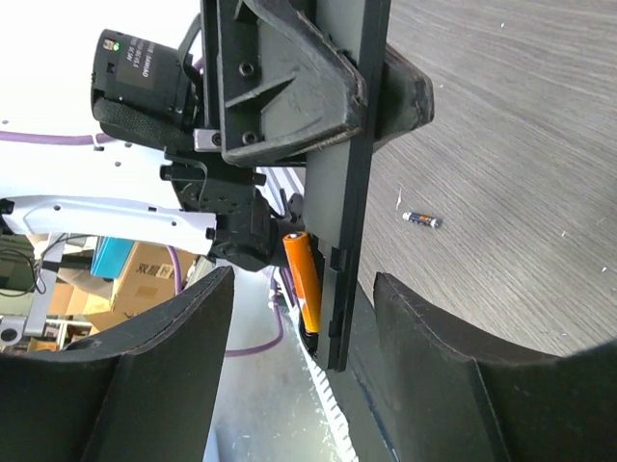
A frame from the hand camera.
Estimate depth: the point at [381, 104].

about 11.6 centimetres

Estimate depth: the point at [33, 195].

about 34.4 centimetres

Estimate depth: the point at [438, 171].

about 36.9 centimetres

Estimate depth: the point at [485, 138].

about 33.3 centimetres

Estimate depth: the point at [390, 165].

about 42.7 centimetres

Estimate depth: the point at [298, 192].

about 56.9 centimetres

